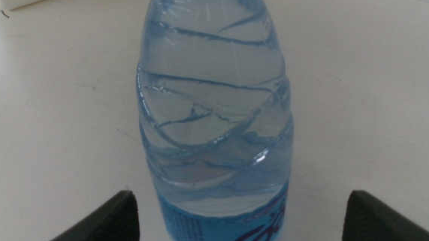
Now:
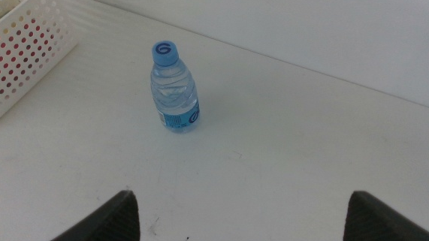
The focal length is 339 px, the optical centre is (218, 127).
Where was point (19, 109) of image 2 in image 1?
[59, 1]
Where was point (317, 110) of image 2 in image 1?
out of view
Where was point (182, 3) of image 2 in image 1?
out of view
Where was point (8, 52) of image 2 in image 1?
out of view
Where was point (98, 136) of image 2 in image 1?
[135, 34]
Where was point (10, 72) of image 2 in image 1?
out of view
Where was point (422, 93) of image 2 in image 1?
out of view
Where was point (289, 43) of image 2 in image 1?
out of view
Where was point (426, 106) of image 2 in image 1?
out of view
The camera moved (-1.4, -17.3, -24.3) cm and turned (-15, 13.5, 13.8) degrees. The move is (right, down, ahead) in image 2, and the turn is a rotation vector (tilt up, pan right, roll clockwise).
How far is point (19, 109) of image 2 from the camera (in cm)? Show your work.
Match in image 1: (59, 1)
Lens distortion: small
Without the rotation = (59, 1) rotated by (15, -13.5, -13.8) degrees = (-138, -79)
Shift in y = -79 − 109 = -188 px
Pixels from centre = -79 − 127 = -206 px
Depth = (focal length × move down − pixels from centre × move ahead) / shift = (339 × (-17.3) − (-206) × (-24.3)) / (-188) = (-5864.7 − 5005.8) / (-188) = -10870.5 / (-188) = 57.8 cm
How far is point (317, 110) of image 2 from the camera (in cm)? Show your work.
Match in image 1: out of view, so can't triangulate
Estimated depth ≈ 58.7 cm
